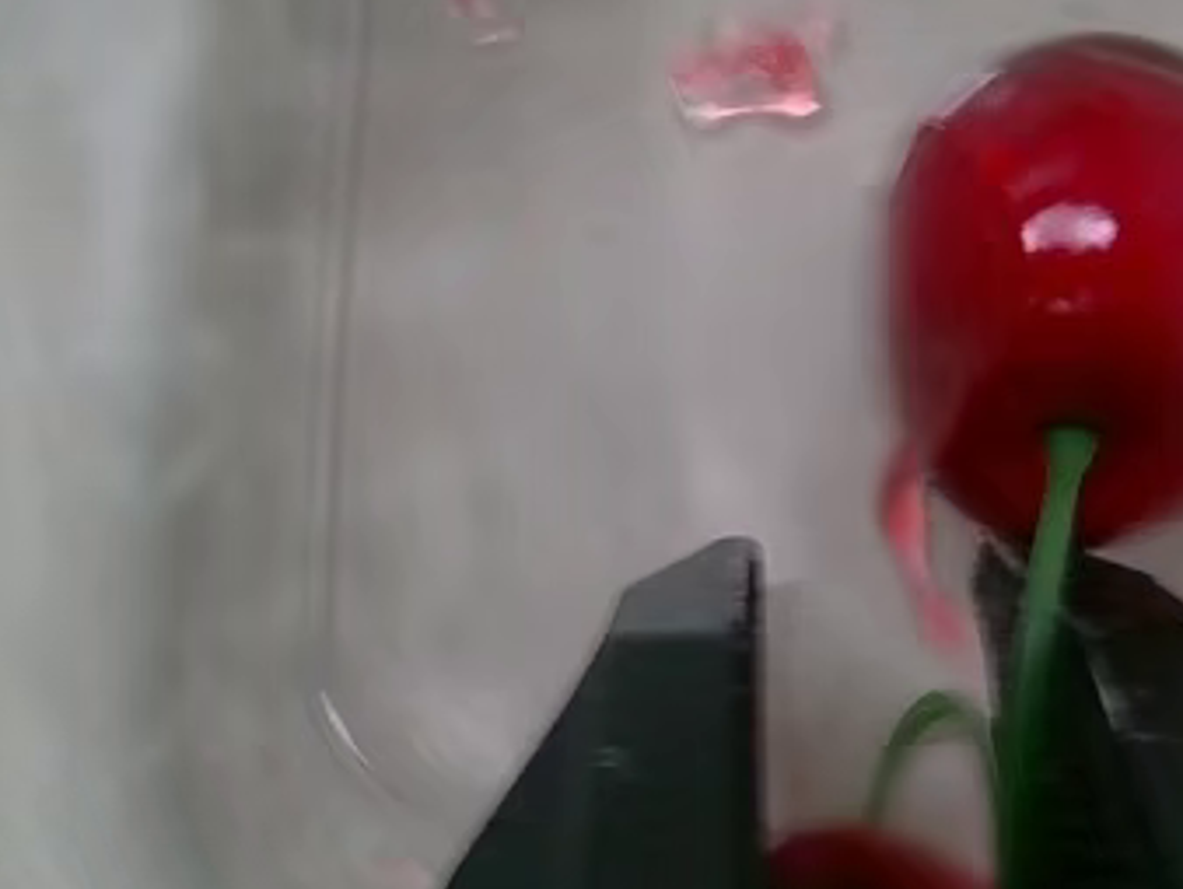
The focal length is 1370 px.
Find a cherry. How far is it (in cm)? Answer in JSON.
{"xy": [1093, 218], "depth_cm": 8.7}
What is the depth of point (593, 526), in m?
0.11
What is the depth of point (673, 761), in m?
0.07
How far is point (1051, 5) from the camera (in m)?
0.10
